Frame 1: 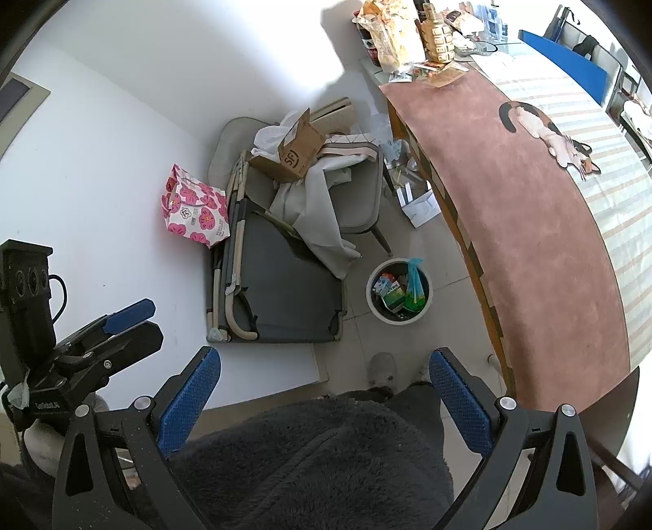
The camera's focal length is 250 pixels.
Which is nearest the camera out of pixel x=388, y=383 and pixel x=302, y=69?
Pixel x=302, y=69

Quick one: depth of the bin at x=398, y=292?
93.2 centimetres

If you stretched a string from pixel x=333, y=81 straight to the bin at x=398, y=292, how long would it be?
87.2 centimetres

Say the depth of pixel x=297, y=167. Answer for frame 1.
79.0 centimetres

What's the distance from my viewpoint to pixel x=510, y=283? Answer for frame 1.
36.5 centimetres

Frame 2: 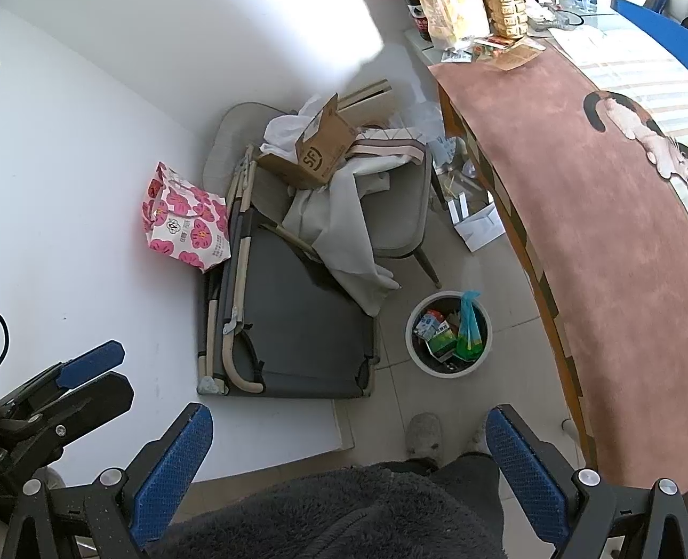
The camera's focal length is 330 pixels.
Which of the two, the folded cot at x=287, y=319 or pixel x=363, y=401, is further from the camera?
Pixel x=363, y=401

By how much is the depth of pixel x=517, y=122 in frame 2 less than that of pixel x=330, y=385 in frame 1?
69.5 centimetres

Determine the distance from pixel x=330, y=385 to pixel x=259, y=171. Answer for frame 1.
104.2 centimetres

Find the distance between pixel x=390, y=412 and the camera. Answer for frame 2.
114.7 centimetres

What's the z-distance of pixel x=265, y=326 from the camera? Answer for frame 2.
75.7 centimetres

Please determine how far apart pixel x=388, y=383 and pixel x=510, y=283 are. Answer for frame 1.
78.5 centimetres

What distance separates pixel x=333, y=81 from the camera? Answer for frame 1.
76.9 centimetres

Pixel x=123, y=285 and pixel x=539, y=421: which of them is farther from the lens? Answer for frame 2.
Pixel x=539, y=421

